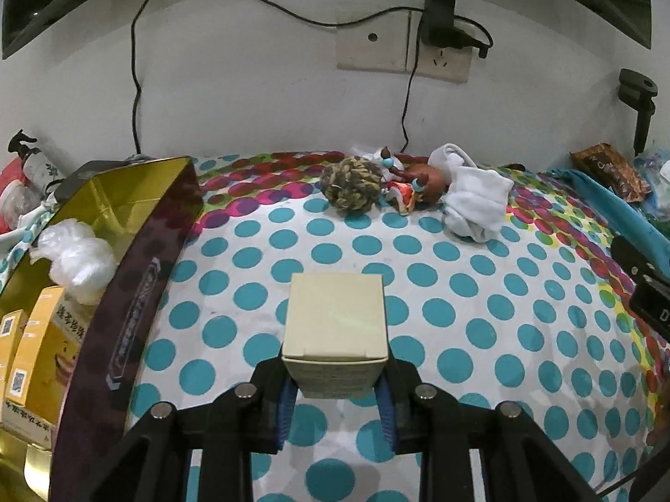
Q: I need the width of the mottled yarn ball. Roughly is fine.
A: Roughly 0.05 m.
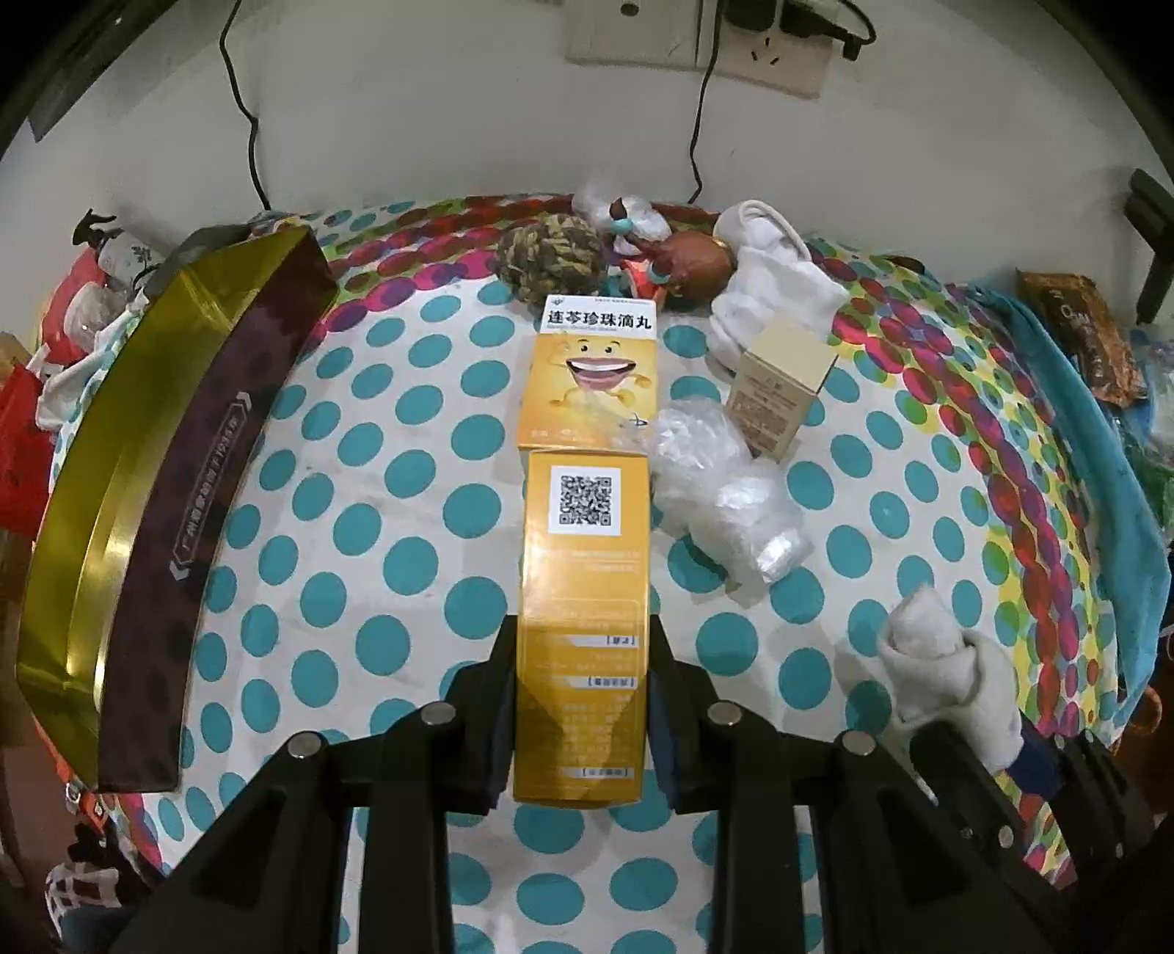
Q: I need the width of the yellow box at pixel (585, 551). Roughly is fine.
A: Roughly 0.03 m.
